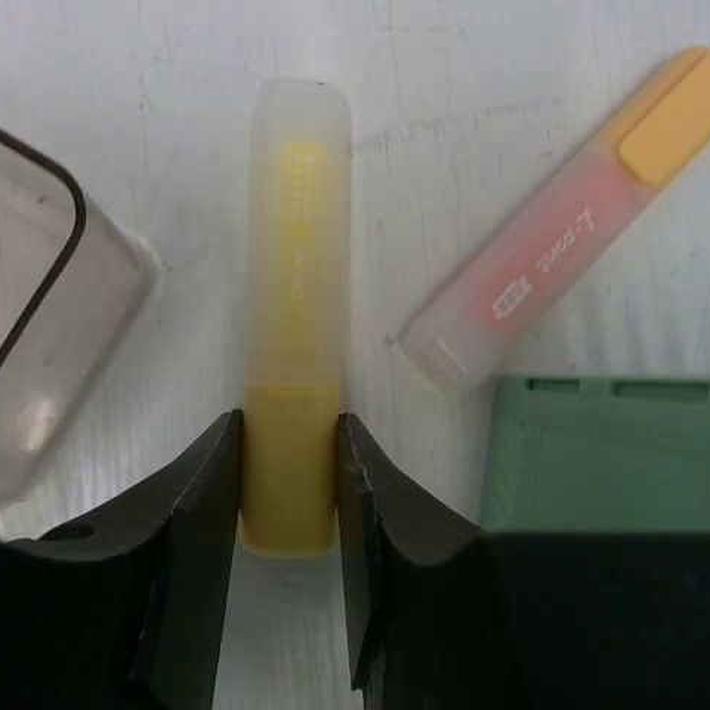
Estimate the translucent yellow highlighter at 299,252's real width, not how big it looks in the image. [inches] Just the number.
1.0
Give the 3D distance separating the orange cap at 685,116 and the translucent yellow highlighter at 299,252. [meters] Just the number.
0.108
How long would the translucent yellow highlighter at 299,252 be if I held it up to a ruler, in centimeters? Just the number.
12.2
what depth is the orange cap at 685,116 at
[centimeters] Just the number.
15.0
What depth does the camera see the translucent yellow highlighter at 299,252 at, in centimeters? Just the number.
14.1
